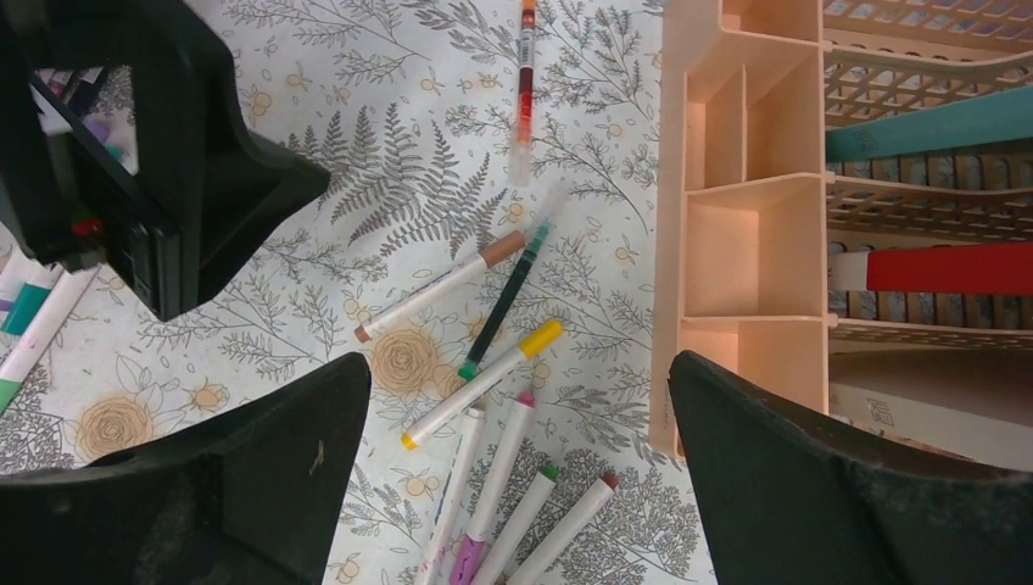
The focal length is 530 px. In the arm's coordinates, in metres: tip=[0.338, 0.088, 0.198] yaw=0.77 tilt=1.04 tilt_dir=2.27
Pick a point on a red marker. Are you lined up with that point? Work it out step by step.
Red marker: at (525, 67)
Where the gripper would land if lowered vertically: (486, 374)
Offset right in the image ≈ 0.024 m
Offset up in the image ≈ 0.210 m
Image right, in the arm's axes = (cos(yaw), sin(yaw)) = (cos(0.77), sin(0.77)) = (0.718, 0.696)
Image up, in the arm's axes = (-sin(yaw), cos(yaw)) = (-0.696, 0.718)
Move = offset right * image right + offset up * image up = 0.024 * (0.718, 0.696) + 0.210 * (-0.696, 0.718) = (-0.129, 0.167) m
Goal = tip + move = (0.338, 0.088) + (-0.129, 0.167) = (0.209, 0.255) m
Distance to move = sqrt((-0.129)^2 + 0.167^2) = 0.211 m
Lined up (within 0.02 m)? 0.211 >= 0.02, so no
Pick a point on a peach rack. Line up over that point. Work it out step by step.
Peach rack: at (743, 245)
Where the gripper would land if lowered vertically: (486, 374)
Offset right in the image ≈ 0.168 m
Offset up in the image ≈ 0.085 m
Image right, in the arm's axes = (cos(yaw), sin(yaw)) = (cos(0.77), sin(0.77)) = (0.718, 0.696)
Image up, in the arm's axes = (-sin(yaw), cos(yaw)) = (-0.696, 0.718)
Move = offset right * image right + offset up * image up = 0.168 * (0.718, 0.696) + 0.085 * (-0.696, 0.718) = (0.061, 0.178) m
Goal = tip + move = (0.338, 0.088) + (0.061, 0.178) = (0.399, 0.266) m
Distance to move = sqrt(0.061^2 + 0.178^2) = 0.188 m
Lined up before moving (within 0.02 m)? 0.188 >= 0.02, so no
